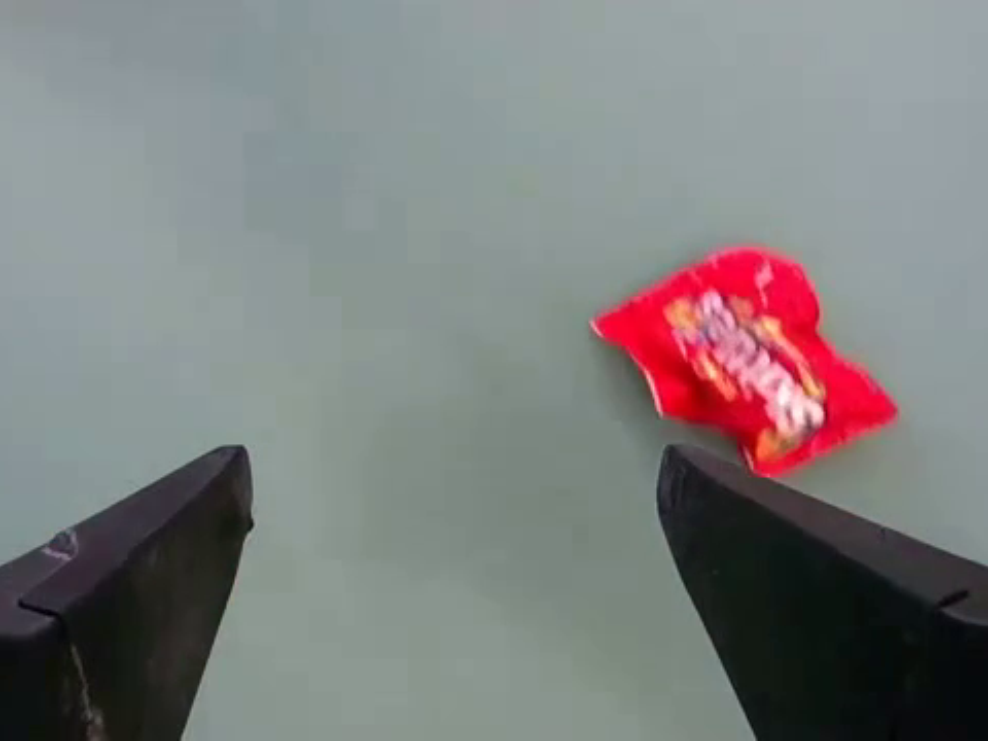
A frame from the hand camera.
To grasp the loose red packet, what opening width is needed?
approximately 59 millimeters

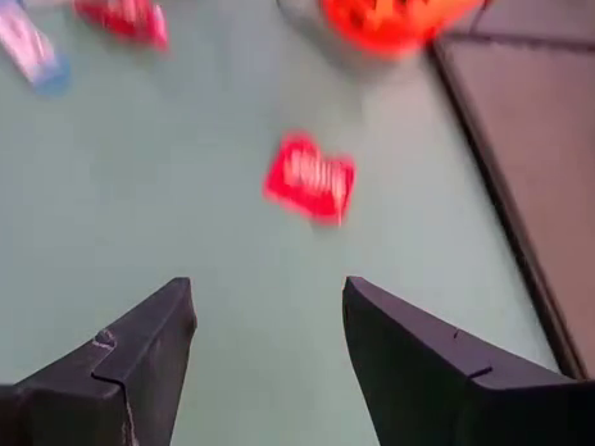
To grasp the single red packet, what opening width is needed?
approximately 83 millimeters

